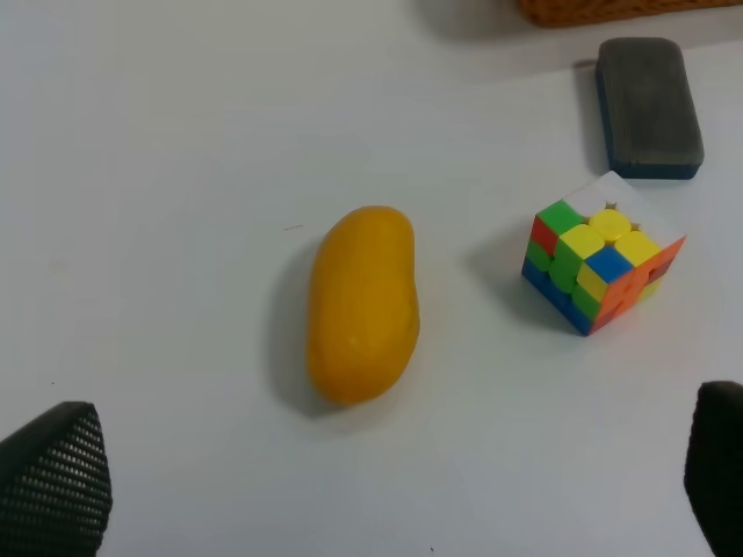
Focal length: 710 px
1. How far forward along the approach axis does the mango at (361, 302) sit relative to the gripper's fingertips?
18.2 centimetres ahead.
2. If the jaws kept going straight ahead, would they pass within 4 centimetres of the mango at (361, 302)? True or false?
False.
